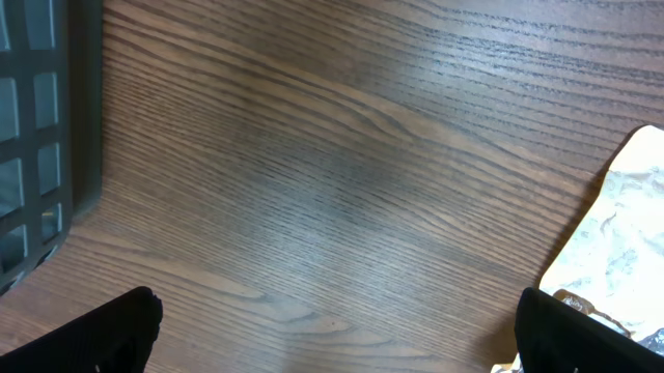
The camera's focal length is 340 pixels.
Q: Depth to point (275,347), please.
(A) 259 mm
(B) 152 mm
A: (A) 259 mm
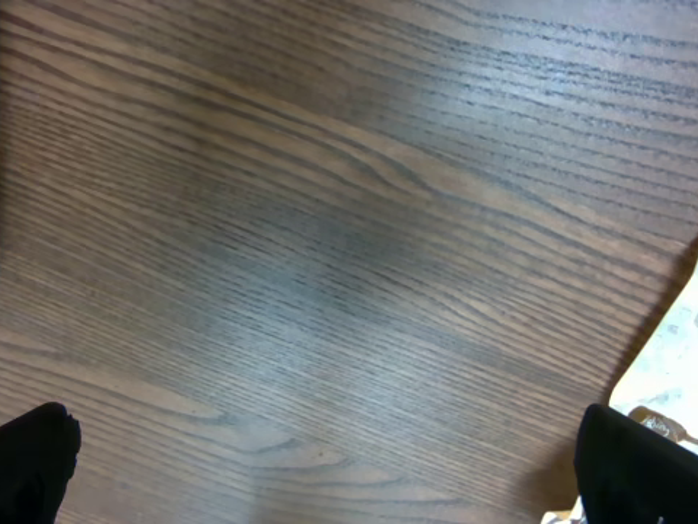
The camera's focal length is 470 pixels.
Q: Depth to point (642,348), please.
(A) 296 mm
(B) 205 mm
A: (B) 205 mm
